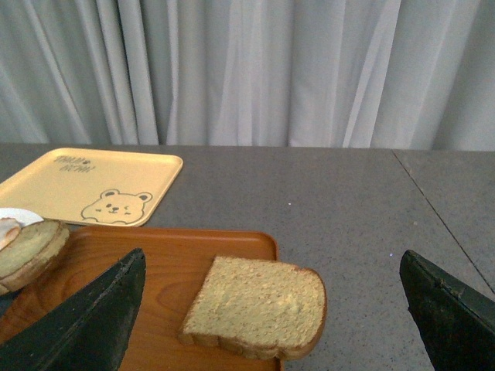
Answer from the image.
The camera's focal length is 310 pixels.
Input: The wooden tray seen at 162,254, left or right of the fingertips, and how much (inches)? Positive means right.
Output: -5.0
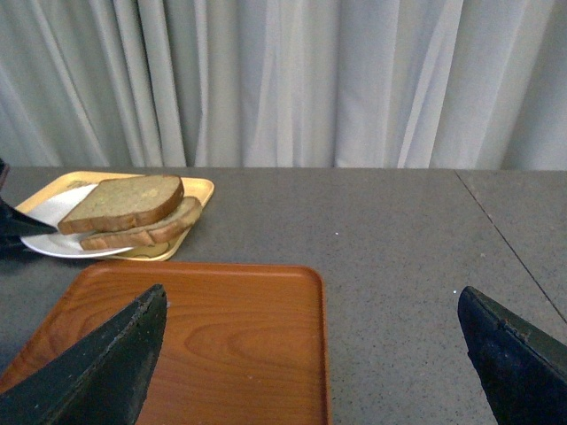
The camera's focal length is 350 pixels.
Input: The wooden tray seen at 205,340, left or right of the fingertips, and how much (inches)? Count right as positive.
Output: -3.5
